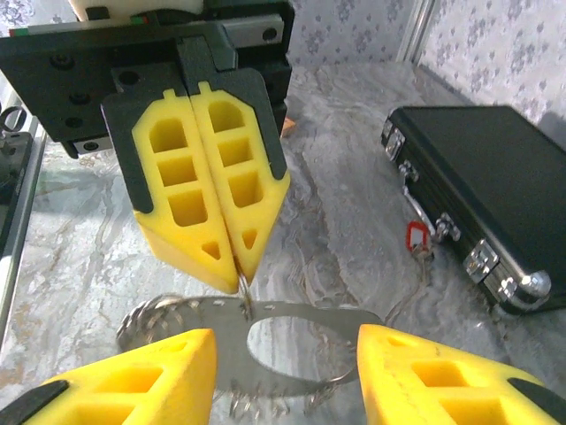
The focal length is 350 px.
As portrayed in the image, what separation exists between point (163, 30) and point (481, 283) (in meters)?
0.351

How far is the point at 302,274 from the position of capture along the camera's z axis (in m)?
0.352

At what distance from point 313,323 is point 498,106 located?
0.433 m

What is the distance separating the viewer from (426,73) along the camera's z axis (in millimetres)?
757

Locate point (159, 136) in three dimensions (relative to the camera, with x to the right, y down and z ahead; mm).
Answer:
(-40, -24, 110)

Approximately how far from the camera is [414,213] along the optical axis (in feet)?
1.408

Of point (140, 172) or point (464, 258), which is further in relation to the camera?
point (464, 258)

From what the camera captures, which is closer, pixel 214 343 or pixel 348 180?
pixel 214 343

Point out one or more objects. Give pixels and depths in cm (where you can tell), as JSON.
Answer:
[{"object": "red key", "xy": [416, 237], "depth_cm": 39.7}, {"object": "keyring", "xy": [309, 310]}]

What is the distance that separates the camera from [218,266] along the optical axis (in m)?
0.107

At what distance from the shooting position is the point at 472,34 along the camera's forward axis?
657 millimetres

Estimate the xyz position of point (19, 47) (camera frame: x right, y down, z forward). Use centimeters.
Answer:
(-7.8, -4.8, 10.0)

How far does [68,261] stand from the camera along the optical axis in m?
0.338

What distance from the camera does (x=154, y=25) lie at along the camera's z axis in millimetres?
116

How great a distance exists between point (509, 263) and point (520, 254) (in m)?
0.013

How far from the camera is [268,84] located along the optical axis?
153 millimetres

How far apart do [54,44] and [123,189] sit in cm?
33.4

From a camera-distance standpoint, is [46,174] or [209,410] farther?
[46,174]
